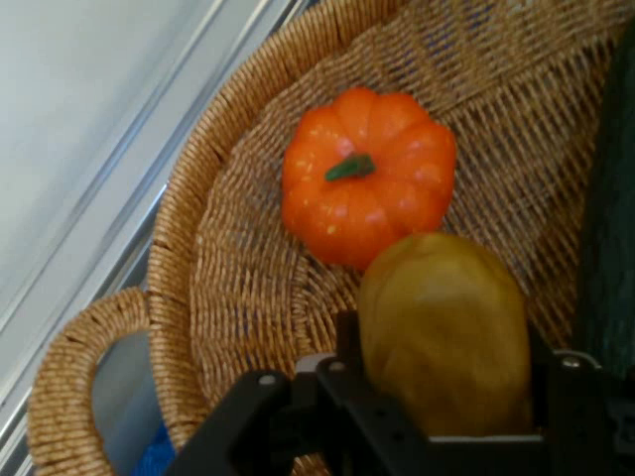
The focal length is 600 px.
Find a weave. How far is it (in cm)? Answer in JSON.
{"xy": [229, 288], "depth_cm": 28.6}
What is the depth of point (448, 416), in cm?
13.4
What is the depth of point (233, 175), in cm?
29.3
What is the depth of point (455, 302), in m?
0.135
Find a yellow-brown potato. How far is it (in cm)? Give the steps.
Location: (441, 332)
Opposite edges: (361, 339), (527, 330)
Size in pixels = √((527 - 361)² + (339 - 330)²) = 166 px
Physical size ≈ 3.9 cm
Distance from the camera = focal length · physical size / size in pixels = 600 · 3.9 / 166 = 14.1 cm
